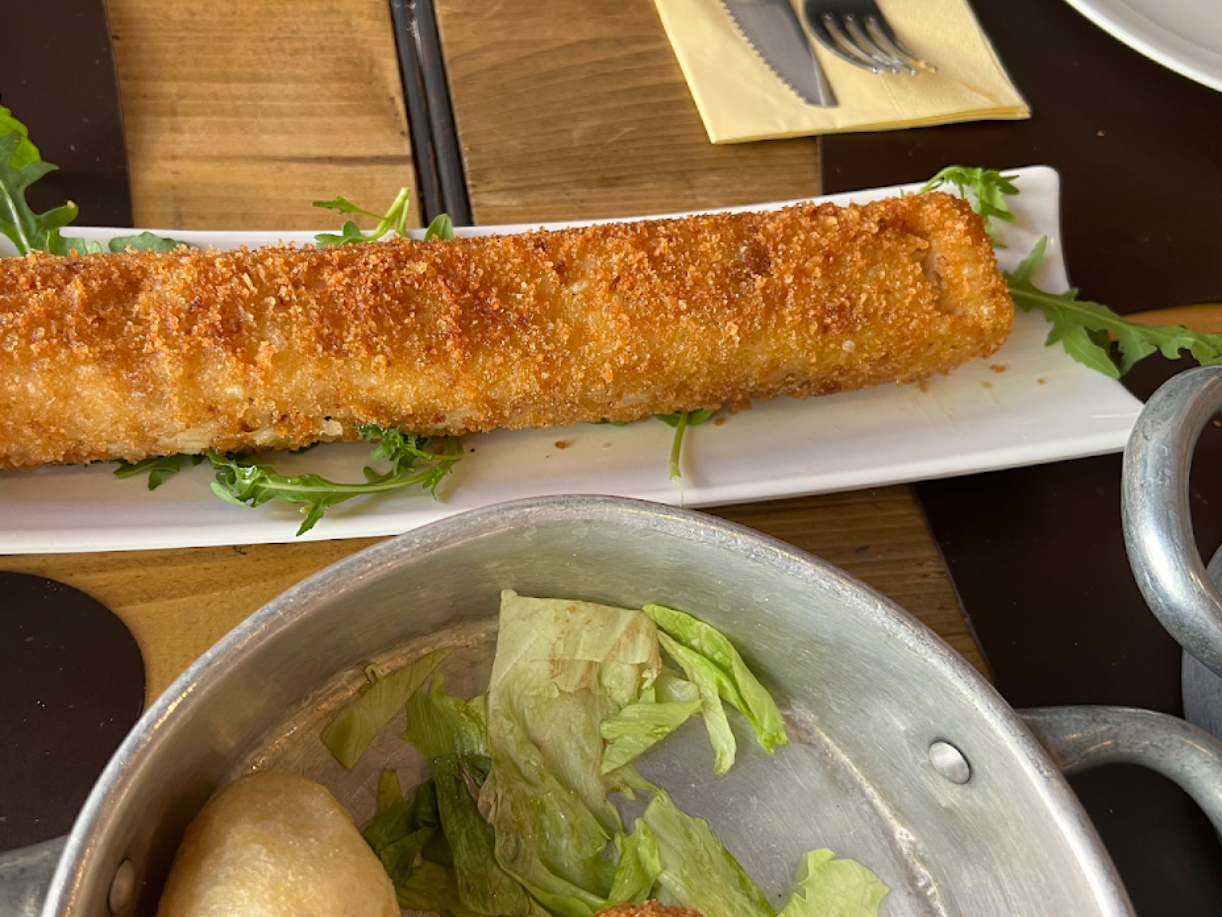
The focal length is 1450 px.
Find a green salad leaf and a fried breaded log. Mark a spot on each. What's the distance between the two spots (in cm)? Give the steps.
Green salad leaf: pixel (565, 768), depth ≈ 25.5 cm
Fried breaded log: pixel (383, 335), depth ≈ 33.1 cm
Difference in the image plane ≈ 9.0 cm
Depth difference = 33.1 - 25.5 = 7.6 cm
Total distance = √(difference in the image plane² + depth difference²) = √(9.0² + 7.6²) = 11.8 cm
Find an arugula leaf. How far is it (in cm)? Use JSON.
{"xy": [1077, 312], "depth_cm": 36.4}
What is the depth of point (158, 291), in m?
0.334
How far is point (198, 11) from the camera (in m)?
0.401
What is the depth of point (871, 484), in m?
0.332
